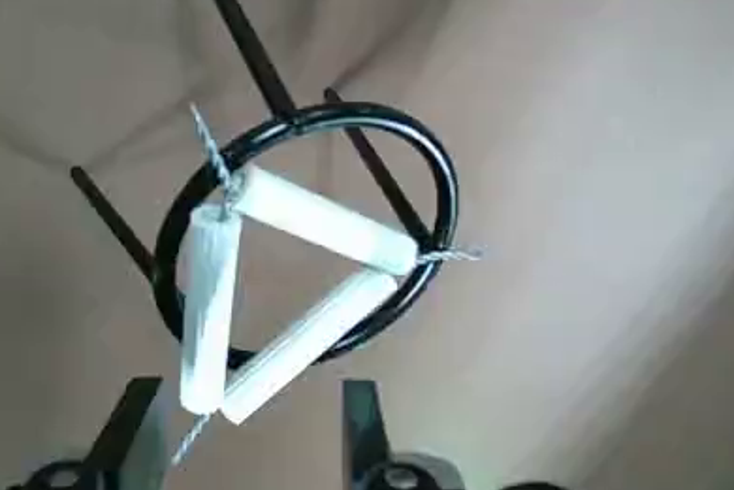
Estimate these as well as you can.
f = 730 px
Determine whether the white clay triangle at (x=320, y=347) is within 1.8 inches of the end-effector fingertips. Yes or no?
Answer:
yes
